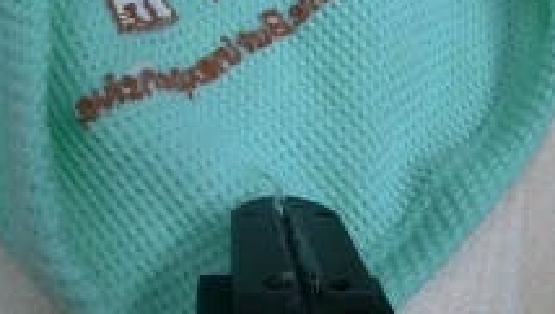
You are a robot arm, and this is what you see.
The range from the camera to the surface at [154, 58] is 0.104 m.
Looking through the camera, the surface at [188, 278] is about 0.093 m away.
From the viewpoint of this photo, the surface at [42, 35] is 0.096 m away.
In this image, the depth of the surface at [258, 63] is roughly 0.112 m.
Judging by eye, the surface at [499, 237] is 0.128 m from the camera.
Seen from the camera, the surface at [81, 42] lies at a depth of 0.101 m.
